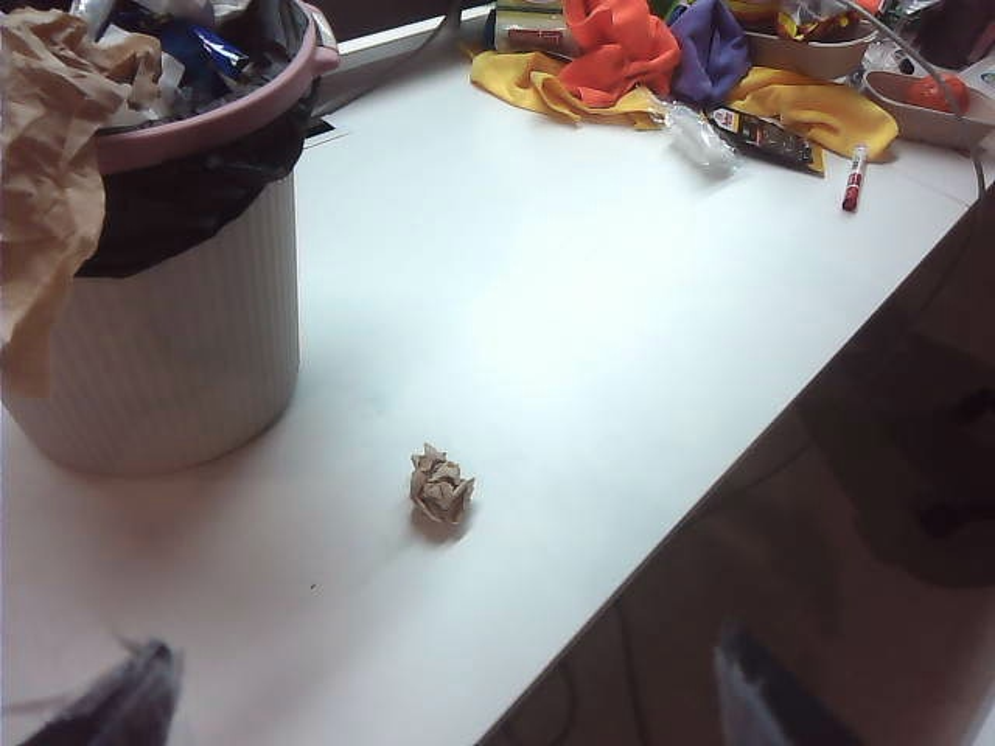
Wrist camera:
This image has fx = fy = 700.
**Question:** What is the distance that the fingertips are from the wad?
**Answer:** about 37.7 centimeters

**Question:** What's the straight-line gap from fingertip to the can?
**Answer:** about 33.7 centimeters

